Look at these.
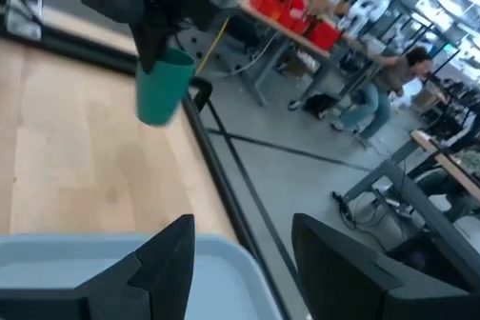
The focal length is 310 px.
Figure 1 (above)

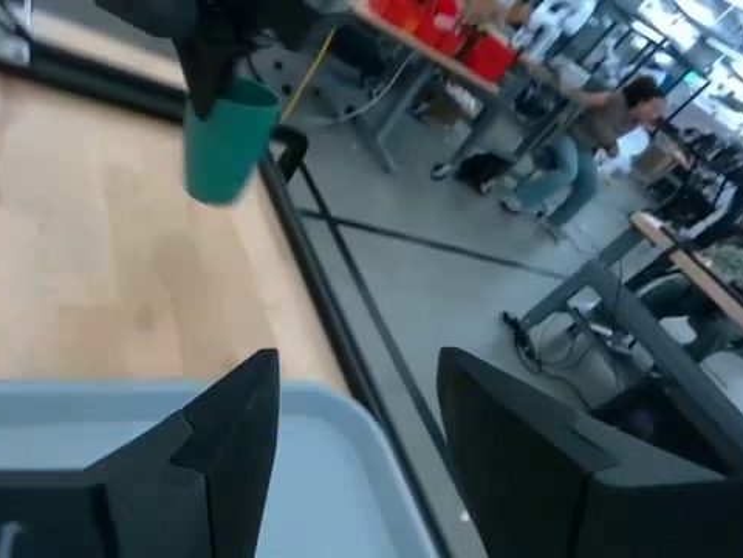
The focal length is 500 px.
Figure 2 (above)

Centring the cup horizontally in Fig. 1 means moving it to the right.
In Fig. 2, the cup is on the left.
